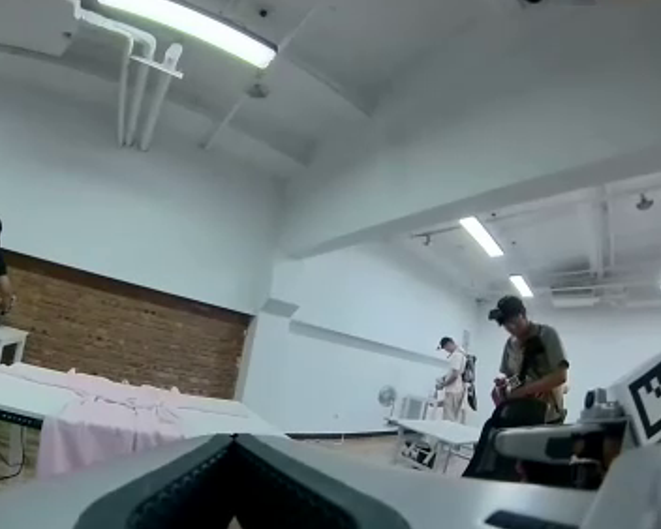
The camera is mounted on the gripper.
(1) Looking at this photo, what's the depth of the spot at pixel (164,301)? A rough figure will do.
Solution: About 2.37 metres from the camera.
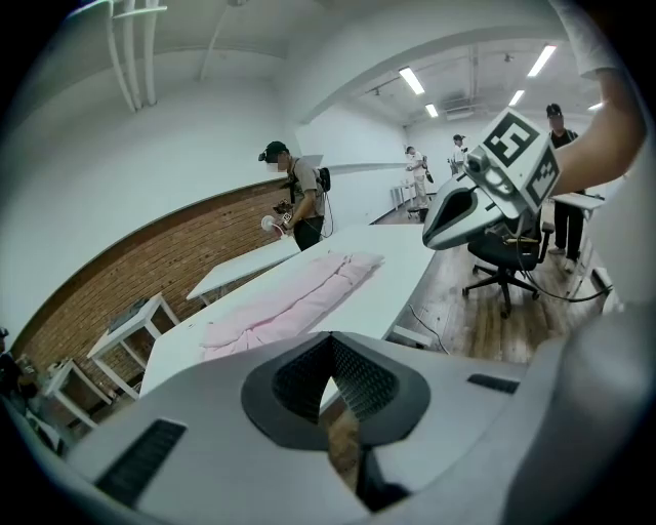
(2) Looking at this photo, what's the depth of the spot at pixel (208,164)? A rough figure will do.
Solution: About 1.26 metres from the camera.
